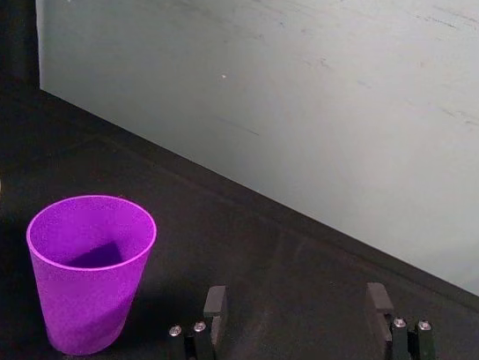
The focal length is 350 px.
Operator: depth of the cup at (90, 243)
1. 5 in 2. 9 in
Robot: 2
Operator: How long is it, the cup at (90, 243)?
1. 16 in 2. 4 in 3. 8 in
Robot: 2
